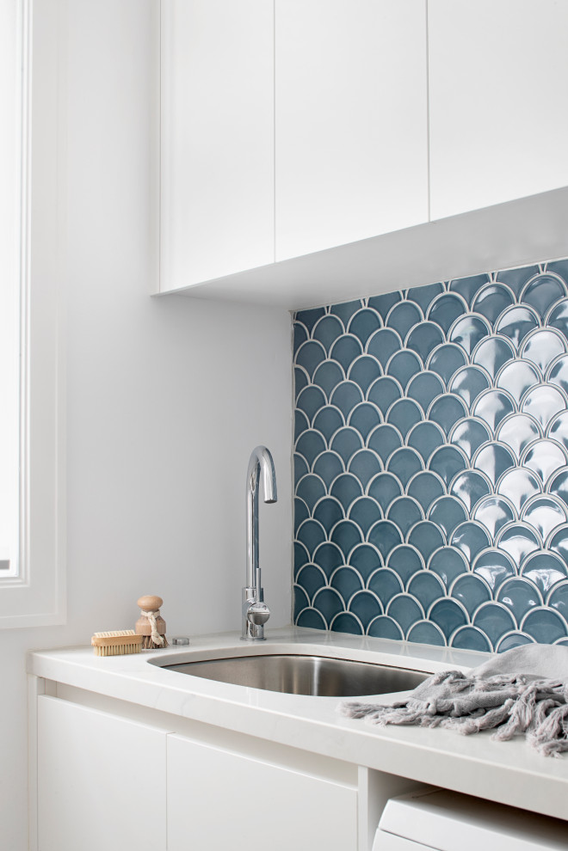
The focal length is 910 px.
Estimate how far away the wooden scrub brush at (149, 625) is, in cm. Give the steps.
Edge pixels: (147, 595), (152, 649)
Real size across the view ~ 10.7 cm
Size in pixels = sqrt((152 - 147)**2 + (649 - 595)**2) = 54 px
Depth = focal length * real size / size in pixels = 910 * 10.7 / 54 = 180.3 cm
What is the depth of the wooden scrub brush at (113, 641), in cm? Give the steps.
Edge pixels: (91, 644), (141, 640)
Real size across the view ~ 9.4 cm
Size in pixels = sqrt((141 - 91)**2 + (644 - 640)**2) = 50 px
Depth = focal length * real size / size in pixels = 910 * 9.4 / 50 = 171.1 cm
